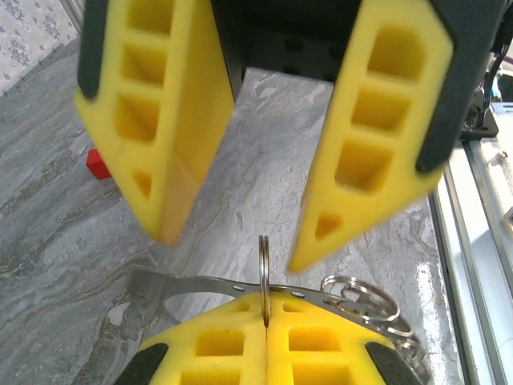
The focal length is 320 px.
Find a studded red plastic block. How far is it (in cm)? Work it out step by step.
Location: (94, 164)
Edges: (89, 152), (103, 178)
Size in the image = √((103 - 89)² + (178 - 152)²) = 30 px
Actual size ≈ 3.7 cm
Distance from the camera = focal length × actual size / size in the image = 320 × 3.7 / 30 = 39.5 cm
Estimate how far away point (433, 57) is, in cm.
6.1
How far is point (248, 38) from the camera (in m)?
0.11
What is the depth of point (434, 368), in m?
0.23
